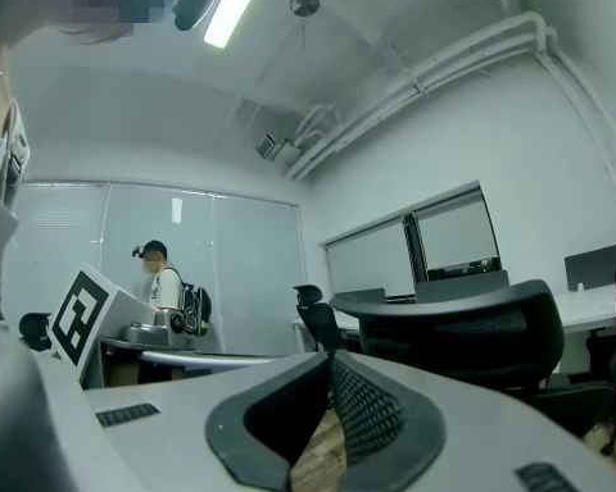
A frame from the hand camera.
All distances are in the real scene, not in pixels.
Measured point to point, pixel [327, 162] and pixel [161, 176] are 2.19 meters apart.
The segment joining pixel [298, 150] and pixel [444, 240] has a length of 2.19 meters.
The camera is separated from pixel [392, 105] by 1.61 meters.
